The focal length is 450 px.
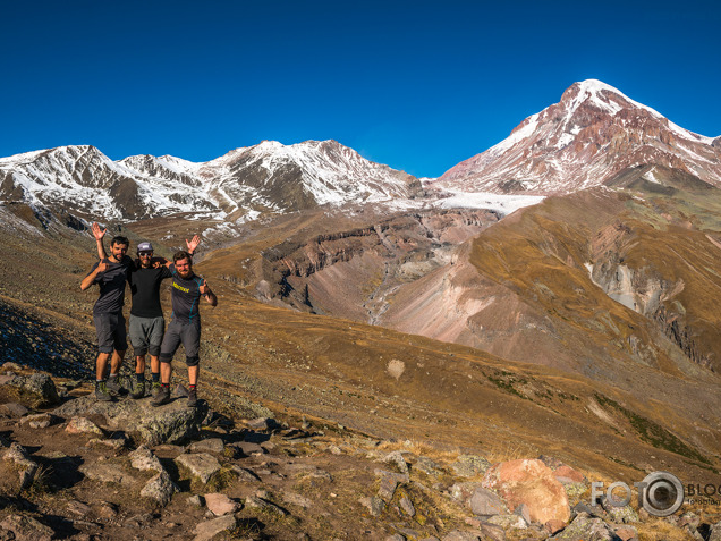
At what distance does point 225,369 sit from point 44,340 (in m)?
16.2

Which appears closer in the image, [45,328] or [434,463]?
[434,463]

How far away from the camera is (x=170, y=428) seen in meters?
10.2

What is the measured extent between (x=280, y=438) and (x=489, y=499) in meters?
6.58

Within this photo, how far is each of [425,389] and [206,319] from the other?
30491mm

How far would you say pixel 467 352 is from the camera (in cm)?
7682

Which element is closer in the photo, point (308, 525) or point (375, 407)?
point (308, 525)

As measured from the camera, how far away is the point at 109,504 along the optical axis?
7.13m

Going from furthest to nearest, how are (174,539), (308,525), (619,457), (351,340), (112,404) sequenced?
(351,340)
(619,457)
(112,404)
(308,525)
(174,539)

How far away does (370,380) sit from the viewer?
53.9 meters

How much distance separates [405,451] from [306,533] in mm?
7427

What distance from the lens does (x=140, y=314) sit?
439 inches

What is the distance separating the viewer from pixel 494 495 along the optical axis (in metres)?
11.1

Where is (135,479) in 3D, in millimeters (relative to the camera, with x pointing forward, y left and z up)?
(8058, 4120, -3825)

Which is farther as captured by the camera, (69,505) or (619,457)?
(619,457)

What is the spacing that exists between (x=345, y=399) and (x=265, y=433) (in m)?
25.0

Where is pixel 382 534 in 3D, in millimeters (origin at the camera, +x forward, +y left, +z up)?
(8383, -409, -4962)

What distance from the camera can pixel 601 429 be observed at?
2197 inches

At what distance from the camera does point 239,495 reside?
8.55 m

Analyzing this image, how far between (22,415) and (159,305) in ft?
12.3

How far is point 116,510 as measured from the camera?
7.06m

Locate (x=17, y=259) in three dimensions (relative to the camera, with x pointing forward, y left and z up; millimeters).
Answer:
(65256, 51168, 1613)

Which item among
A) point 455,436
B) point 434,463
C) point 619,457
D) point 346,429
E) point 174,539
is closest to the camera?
point 174,539
